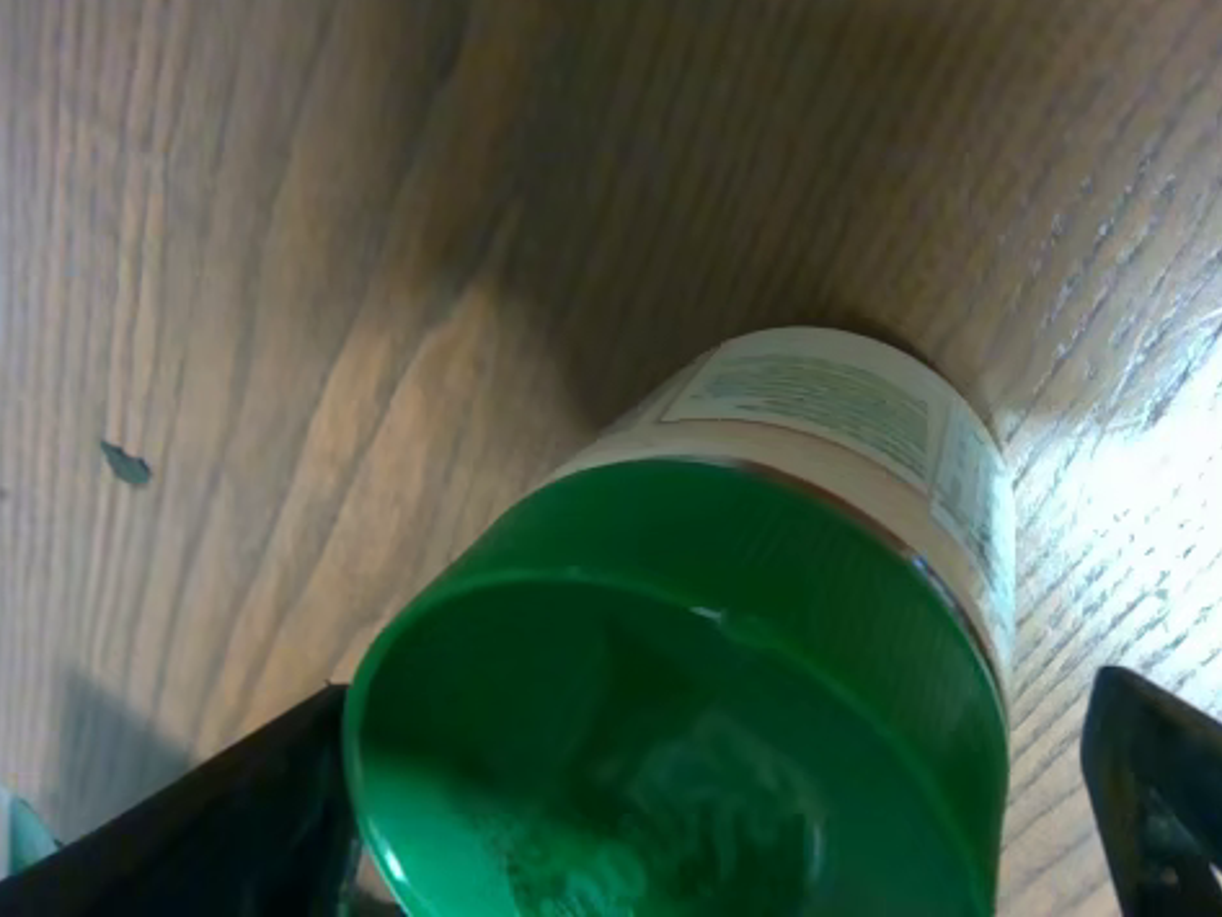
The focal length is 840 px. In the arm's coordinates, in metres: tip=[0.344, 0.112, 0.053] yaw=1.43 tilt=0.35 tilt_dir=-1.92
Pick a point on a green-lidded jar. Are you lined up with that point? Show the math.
Green-lidded jar: at (678, 719)
Going straight down, the gripper lands at: (711, 756)
Offset right in the picture ≈ 0.003 m
Offset up in the picture ≈ 0.019 m
Picture right, in the arm's axes = (cos(yaw), sin(yaw)) = (cos(1.43), sin(1.43)) = (0.140, 0.990)
Picture up, in the arm's axes = (-sin(yaw), cos(yaw)) = (-0.990, 0.140)
Move = offset right × picture right + offset up × picture up = 0.003 × (0.140, 0.990) + 0.019 × (-0.990, 0.140) = (-0.018, 0.006) m
New position = tip + move = (0.344, 0.112) + (-0.018, 0.006) = (0.326, 0.118) m
Length of the move = √((-0.018)² + 0.006²) = 0.019 m
Lined up (within 0.02 m)? 0.019 < 0.02, so yes
